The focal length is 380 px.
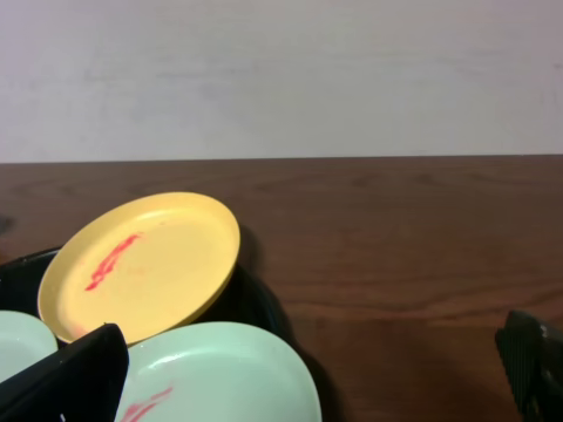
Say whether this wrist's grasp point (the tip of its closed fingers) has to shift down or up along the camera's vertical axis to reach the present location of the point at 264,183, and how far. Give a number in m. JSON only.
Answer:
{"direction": "up", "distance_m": 0.075}

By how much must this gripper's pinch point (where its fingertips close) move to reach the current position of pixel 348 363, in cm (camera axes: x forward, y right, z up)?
(18.6, 4.5, -8.0)

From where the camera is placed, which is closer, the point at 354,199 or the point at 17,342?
the point at 17,342

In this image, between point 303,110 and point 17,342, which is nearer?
point 17,342

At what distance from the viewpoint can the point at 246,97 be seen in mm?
575

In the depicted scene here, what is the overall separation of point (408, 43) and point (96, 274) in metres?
0.47

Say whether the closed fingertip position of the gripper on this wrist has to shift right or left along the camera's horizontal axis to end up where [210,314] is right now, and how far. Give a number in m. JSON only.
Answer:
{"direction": "left", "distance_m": 0.063}

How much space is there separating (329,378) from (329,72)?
16.49 inches

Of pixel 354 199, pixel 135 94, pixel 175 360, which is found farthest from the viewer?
pixel 135 94

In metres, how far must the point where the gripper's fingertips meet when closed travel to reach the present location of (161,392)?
0.20

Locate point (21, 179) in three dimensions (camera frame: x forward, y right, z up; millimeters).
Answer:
(658, -435, 52)

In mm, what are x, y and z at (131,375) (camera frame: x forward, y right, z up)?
(268, -103, -114)

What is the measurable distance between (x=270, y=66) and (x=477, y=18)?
0.938 feet

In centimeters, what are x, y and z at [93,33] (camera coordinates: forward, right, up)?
(55.8, -27.0, 25.6)

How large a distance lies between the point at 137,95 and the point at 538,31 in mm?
577

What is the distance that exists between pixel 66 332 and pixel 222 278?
0.432ft

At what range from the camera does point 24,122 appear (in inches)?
25.43

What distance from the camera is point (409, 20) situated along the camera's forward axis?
1.624ft

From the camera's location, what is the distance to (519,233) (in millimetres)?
393

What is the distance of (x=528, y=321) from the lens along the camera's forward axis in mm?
81

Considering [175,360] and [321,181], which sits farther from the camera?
[321,181]

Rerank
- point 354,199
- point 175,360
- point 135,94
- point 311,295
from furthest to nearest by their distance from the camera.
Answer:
point 135,94 > point 354,199 > point 311,295 > point 175,360

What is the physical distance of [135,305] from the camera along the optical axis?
0.33 m

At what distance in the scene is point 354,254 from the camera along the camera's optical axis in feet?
1.29

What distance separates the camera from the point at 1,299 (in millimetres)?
371

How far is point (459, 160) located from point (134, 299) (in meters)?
0.49

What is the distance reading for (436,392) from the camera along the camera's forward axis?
0.829 ft
